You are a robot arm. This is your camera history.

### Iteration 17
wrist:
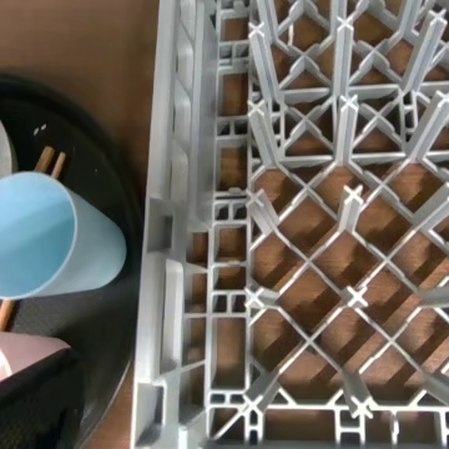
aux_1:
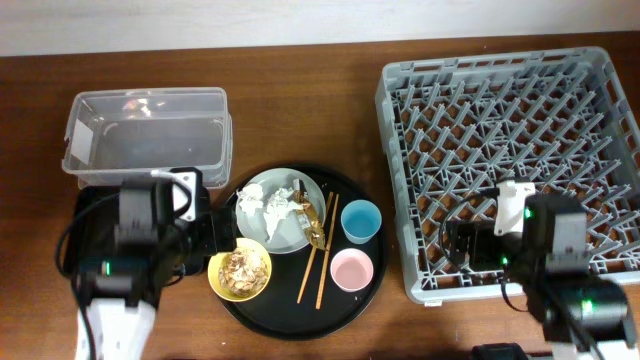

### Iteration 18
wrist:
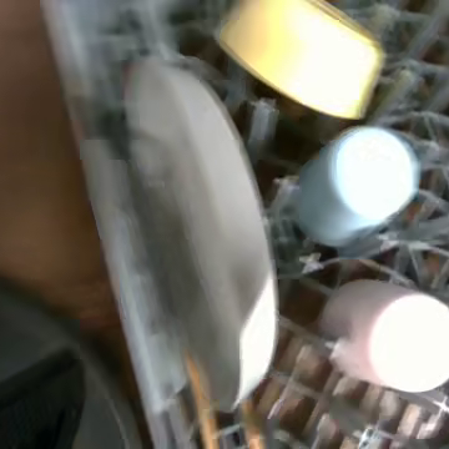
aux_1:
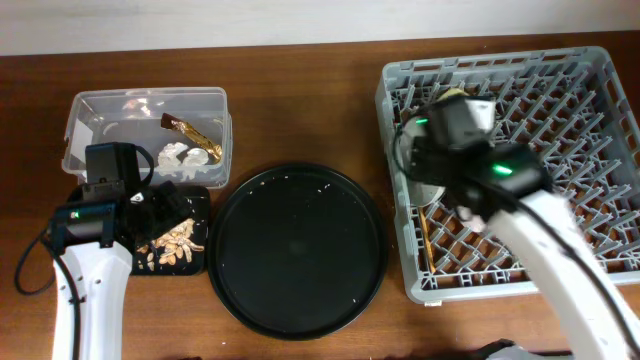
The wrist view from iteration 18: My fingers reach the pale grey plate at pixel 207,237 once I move three centimetres left, zero centimetres up and seven centimetres forward.
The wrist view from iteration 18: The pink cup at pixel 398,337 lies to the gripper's right.
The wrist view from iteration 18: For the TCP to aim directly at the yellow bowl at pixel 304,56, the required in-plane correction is two centimetres right and six centimetres up.
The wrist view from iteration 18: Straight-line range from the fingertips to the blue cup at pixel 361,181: seventeen centimetres.
